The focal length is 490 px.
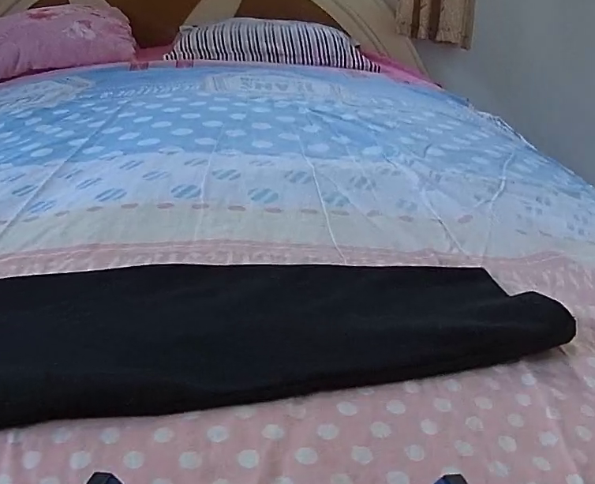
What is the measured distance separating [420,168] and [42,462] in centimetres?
53.2

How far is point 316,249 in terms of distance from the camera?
384mm

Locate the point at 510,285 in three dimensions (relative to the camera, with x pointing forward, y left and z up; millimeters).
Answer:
(358, -168, -28)

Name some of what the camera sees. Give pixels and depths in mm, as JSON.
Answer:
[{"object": "bed", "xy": [348, 439], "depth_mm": 204}]

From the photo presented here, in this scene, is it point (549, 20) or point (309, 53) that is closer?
point (309, 53)

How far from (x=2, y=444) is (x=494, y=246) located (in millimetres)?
410

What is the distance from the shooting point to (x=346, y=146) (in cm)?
65.0

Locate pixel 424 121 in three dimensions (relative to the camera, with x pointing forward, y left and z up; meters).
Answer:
(0.856, -0.230, 0.227)

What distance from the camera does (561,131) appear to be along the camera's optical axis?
1.75 metres

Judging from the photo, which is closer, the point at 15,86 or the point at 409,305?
the point at 409,305

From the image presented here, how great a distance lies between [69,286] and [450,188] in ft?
1.39

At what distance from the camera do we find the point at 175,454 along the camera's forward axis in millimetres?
189

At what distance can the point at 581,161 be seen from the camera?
162.7 centimetres

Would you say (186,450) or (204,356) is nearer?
(186,450)

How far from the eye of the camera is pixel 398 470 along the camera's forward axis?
188 millimetres

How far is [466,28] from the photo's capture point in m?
1.68

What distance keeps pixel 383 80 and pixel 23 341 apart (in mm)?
1203

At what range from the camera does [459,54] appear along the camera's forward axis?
1799mm
